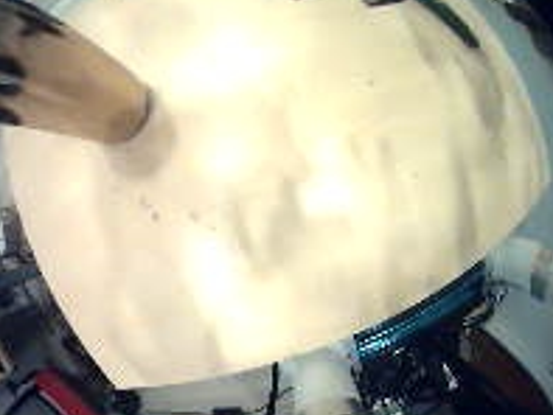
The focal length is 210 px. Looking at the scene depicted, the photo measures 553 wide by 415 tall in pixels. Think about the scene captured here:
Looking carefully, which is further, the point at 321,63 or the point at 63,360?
the point at 63,360

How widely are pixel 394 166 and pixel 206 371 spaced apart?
415 mm

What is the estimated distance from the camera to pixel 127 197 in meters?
0.241

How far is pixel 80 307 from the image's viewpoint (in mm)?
238

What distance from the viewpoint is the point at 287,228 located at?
10.28 inches

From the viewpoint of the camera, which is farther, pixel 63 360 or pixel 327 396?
pixel 63 360

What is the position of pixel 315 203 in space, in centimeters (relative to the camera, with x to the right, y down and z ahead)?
(4.8, -0.6, 26.2)

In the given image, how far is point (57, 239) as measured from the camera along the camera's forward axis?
0.754 ft

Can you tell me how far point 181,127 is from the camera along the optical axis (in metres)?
0.244

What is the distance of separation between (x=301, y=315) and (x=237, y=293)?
0.096 meters

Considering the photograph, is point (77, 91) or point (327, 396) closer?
point (77, 91)

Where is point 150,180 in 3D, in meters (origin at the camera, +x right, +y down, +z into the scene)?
(-0.162, -0.040, 0.243)

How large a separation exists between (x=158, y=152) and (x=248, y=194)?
13.0 cm

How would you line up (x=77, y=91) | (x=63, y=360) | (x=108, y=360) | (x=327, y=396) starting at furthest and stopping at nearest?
(x=63, y=360) > (x=108, y=360) > (x=327, y=396) > (x=77, y=91)

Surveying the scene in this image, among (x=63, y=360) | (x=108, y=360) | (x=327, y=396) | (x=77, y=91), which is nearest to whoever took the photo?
(x=77, y=91)

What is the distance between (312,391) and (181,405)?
158.0 centimetres

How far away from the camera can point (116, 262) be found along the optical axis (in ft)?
0.799

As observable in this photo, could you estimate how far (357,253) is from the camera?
0.270 metres

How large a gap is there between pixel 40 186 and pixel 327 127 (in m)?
0.469

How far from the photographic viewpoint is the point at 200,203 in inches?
9.87

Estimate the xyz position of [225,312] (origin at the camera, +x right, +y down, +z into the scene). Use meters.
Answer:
(-0.066, 0.146, 0.261)

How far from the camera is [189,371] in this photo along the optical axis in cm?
26.1

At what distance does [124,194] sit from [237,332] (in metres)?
0.256
